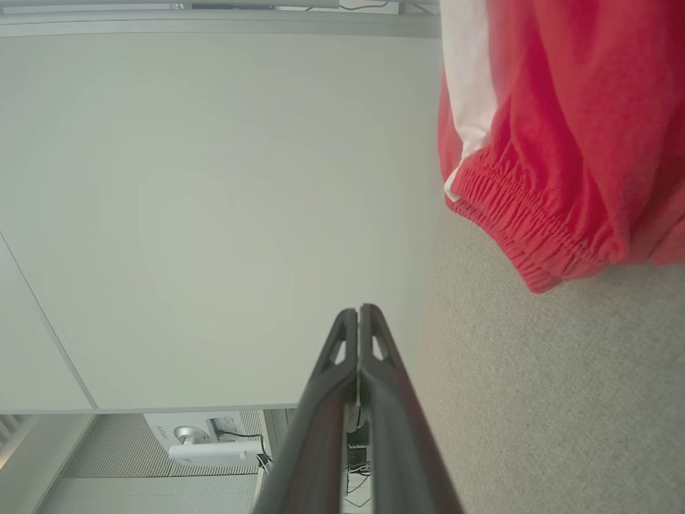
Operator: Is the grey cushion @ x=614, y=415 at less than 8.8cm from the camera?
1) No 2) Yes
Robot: 1
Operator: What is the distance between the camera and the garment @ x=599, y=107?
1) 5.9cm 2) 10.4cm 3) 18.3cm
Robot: 2
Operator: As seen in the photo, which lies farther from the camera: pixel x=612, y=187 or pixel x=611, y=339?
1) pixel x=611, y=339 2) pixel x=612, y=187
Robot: 1
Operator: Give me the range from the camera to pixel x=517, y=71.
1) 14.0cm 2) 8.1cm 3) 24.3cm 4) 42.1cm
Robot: 1
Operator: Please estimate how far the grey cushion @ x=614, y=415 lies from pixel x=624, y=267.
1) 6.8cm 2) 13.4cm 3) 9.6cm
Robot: 1
